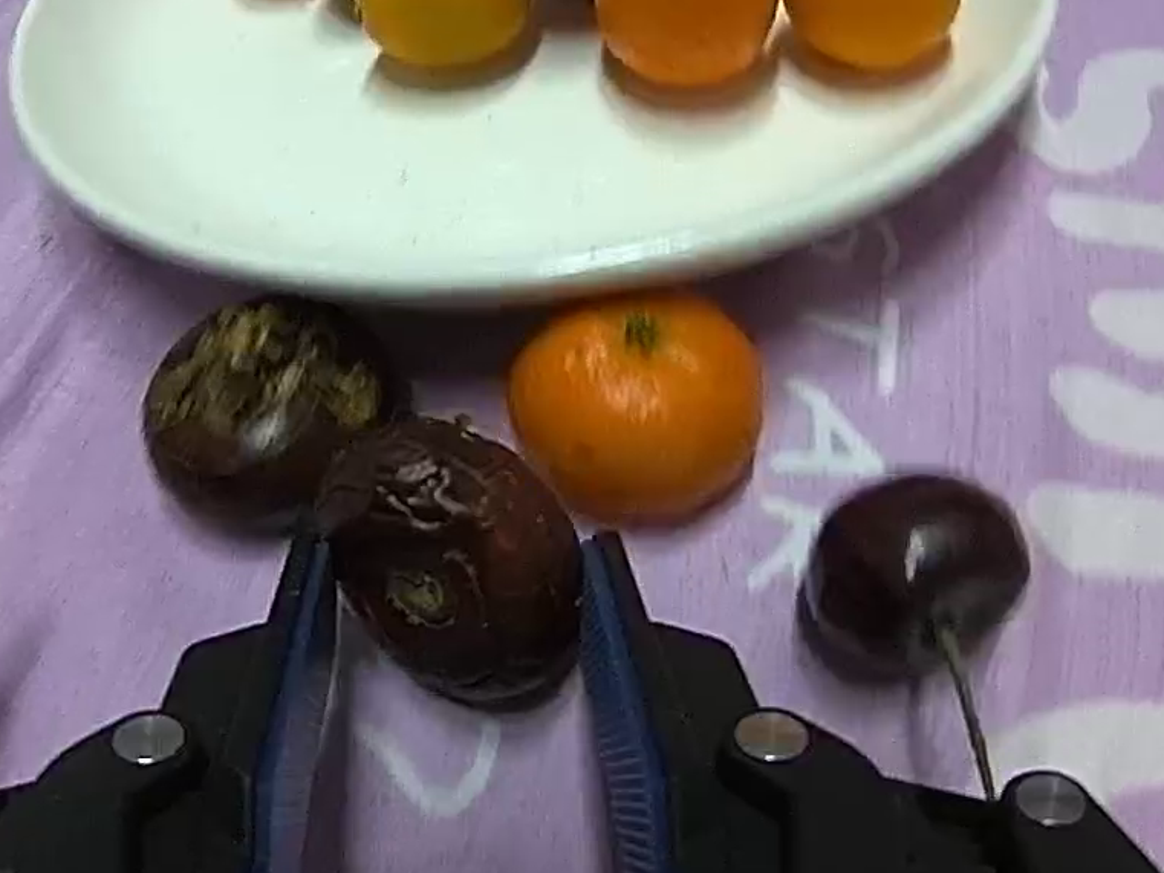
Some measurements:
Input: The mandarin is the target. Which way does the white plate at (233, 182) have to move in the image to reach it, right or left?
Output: right
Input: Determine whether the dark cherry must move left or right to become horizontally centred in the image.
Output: left
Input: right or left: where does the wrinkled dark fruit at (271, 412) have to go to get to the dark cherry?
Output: right
